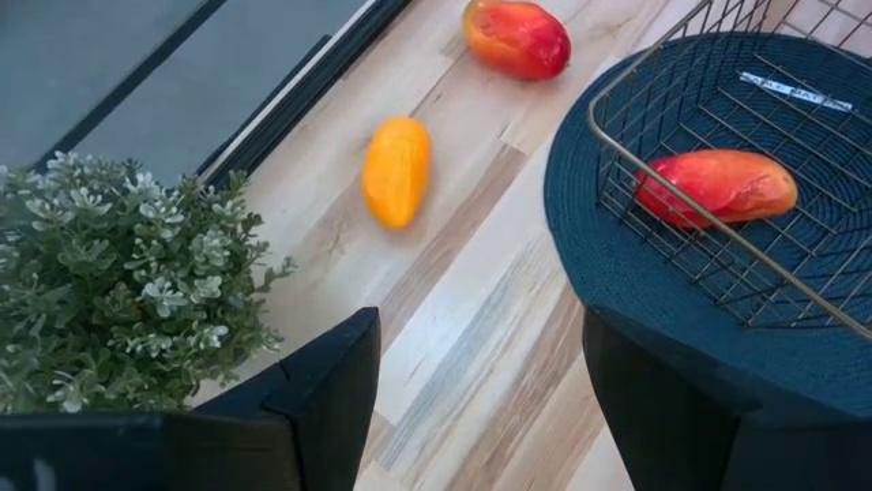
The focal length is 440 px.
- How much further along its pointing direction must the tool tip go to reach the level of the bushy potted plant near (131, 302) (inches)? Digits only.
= 4.2
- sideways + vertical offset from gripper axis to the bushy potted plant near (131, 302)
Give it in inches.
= left by 6.7, then down by 1.8
